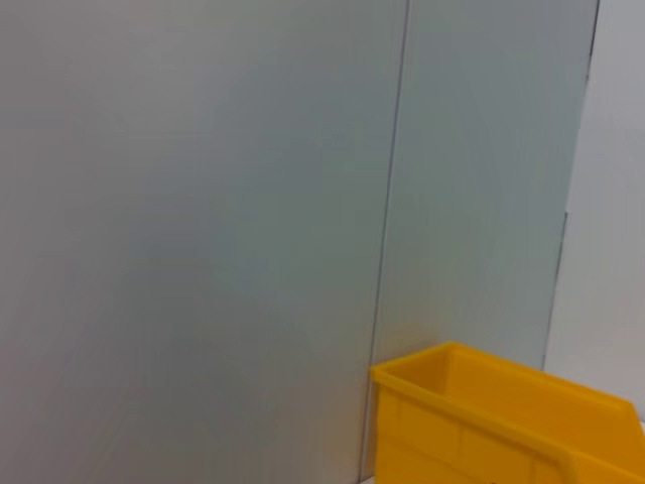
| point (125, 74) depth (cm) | 36 |
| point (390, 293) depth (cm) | 57 |
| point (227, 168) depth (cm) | 42 |
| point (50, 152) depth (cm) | 34 |
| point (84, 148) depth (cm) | 35 |
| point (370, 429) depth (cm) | 58 |
